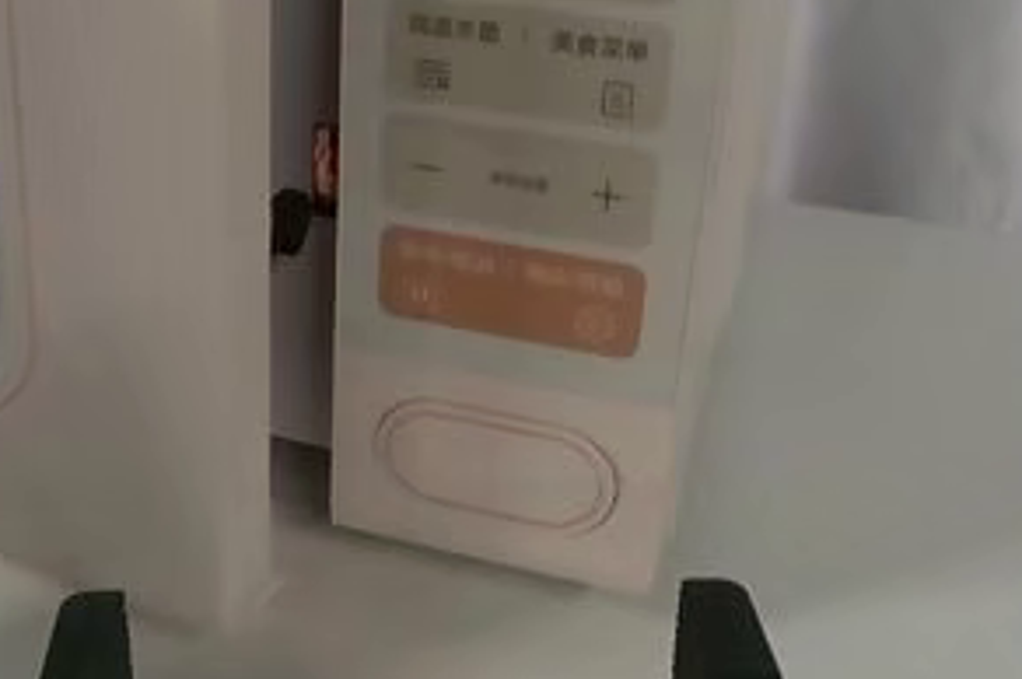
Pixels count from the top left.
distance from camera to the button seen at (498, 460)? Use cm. About 32.4 centimetres from the camera.
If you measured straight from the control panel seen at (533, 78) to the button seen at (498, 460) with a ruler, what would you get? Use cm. Roughly 9.5 centimetres in a straight line.
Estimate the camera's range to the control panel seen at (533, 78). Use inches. Somewhere near 11.2 inches.
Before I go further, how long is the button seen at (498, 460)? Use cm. Estimated 5.8 centimetres.
